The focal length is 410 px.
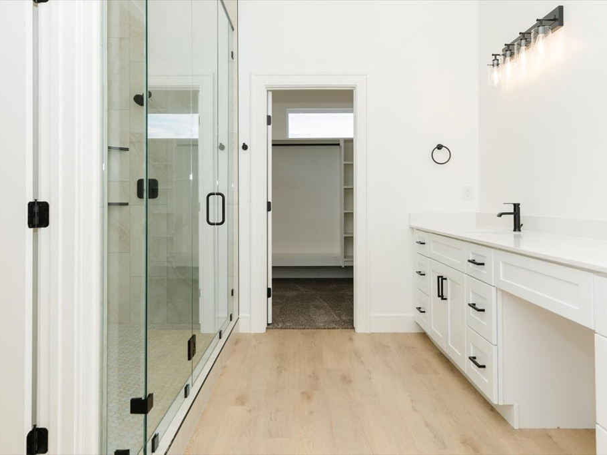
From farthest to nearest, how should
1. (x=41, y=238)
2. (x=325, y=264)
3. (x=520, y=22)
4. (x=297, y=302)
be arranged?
(x=325, y=264) → (x=297, y=302) → (x=520, y=22) → (x=41, y=238)

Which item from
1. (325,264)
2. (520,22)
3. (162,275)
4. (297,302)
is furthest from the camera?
(325,264)

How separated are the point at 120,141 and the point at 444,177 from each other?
8.78 ft

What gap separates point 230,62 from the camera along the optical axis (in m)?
3.12

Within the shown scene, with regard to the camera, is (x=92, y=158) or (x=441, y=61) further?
(x=441, y=61)

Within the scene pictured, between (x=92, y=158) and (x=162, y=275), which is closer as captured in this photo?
(x=92, y=158)

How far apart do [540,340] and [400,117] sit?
2.07 metres

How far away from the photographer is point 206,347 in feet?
7.64

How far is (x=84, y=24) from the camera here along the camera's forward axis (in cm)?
118

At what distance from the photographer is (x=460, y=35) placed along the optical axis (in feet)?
10.9

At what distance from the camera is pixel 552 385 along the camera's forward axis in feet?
6.02

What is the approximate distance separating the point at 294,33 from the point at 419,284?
2238 millimetres

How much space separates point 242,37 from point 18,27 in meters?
2.46

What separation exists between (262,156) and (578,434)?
105 inches

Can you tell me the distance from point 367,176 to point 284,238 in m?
2.89

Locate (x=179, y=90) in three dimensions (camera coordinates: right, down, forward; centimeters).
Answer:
(-54, -60, 183)

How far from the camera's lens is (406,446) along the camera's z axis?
1.72 m

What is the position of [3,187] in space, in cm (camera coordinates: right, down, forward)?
(-82, -11, 116)

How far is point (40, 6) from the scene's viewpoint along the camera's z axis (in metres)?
1.17

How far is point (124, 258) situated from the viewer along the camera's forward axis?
4.35 ft

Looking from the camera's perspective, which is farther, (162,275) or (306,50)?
(306,50)

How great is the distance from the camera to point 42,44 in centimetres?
117

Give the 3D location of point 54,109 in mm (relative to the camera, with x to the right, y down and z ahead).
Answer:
(-689, -327, 1171)
